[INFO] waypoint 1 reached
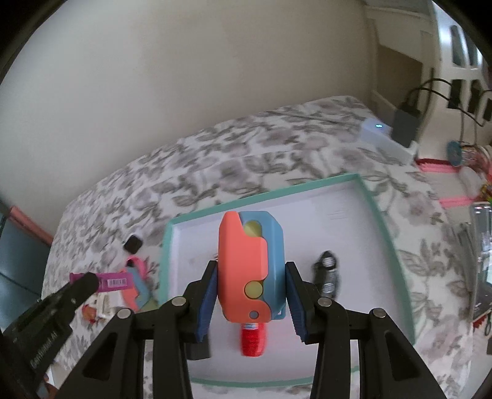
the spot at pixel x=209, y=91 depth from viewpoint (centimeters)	39.5
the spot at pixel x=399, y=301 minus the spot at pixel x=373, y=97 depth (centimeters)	-23.1
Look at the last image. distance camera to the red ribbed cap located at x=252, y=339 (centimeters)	16.5
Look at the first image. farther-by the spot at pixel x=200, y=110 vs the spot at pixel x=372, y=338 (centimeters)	38.4
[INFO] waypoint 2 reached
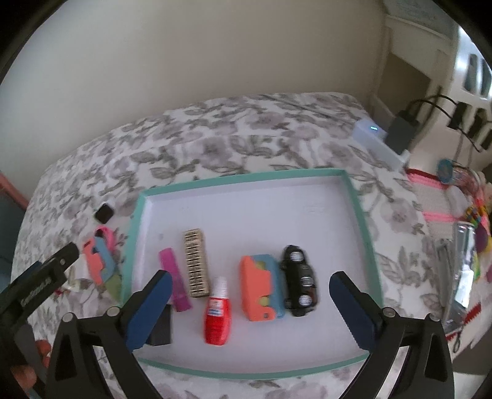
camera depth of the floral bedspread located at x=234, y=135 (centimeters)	29.6
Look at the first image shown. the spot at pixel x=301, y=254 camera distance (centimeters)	21.9
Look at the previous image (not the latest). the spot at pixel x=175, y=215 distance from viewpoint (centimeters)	31.4
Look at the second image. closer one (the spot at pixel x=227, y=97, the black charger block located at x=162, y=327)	black charger block located at x=162, y=327
